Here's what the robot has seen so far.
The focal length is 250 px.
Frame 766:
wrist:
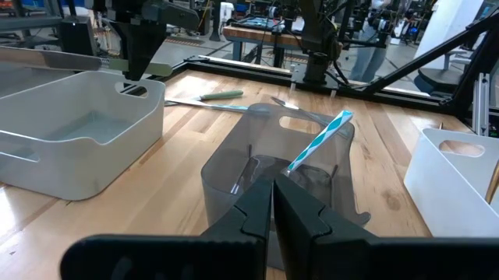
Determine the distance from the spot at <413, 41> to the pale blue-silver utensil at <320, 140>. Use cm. It's about 453.8 centimeters.
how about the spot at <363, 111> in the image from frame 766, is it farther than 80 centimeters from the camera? No.
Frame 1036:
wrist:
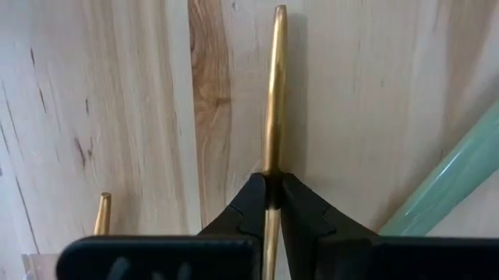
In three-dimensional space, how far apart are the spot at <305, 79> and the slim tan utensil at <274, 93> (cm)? roughly 1.3 centimeters
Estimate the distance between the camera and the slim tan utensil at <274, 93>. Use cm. 9.0 centimeters, roughly.
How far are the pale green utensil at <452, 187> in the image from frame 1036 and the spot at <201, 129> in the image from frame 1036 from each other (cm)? Straight line: 9.9 centimeters.
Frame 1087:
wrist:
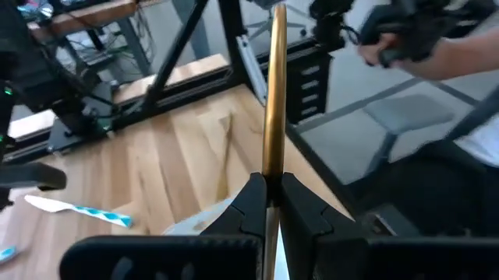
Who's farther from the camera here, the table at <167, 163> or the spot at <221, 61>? The spot at <221, 61>, it's more distant.
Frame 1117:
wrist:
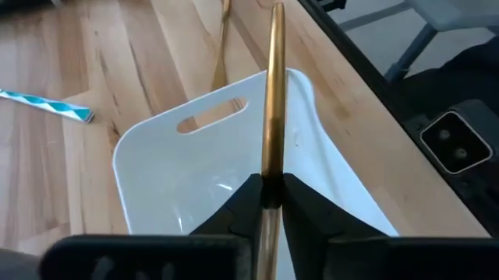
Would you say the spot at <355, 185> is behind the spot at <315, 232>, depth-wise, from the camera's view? Yes.
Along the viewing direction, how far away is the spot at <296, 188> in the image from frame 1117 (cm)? Estimated at 8.7 centimeters.
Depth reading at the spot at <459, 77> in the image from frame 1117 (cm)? Roughly 40.9 centimeters.
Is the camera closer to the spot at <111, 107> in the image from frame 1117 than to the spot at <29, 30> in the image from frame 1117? Yes.
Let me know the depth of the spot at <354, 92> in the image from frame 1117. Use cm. 25.8 centimeters.
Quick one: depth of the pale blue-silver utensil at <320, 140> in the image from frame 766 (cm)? It's about 30.4 centimeters away.
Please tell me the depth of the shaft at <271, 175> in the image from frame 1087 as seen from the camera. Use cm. It's about 9.6 centimeters away.
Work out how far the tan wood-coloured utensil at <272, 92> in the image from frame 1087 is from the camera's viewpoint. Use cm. The camera is 9.4 centimeters from the tan wood-coloured utensil at <272, 92> in the image from frame 1087.
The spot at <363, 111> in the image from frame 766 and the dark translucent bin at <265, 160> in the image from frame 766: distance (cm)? That's roughly 33.6 centimeters.
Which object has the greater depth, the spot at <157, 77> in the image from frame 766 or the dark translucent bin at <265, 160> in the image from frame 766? the spot at <157, 77> in the image from frame 766
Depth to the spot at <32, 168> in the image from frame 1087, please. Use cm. Its depth is about 24.1 centimeters.
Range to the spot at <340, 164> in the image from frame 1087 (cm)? I'd estimate 131.5 centimeters.
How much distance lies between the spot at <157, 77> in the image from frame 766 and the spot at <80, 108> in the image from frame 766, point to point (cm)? 22.9 centimeters or so.
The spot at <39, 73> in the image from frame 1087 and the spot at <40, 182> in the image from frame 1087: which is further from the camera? I think the spot at <39, 73> in the image from frame 1087.
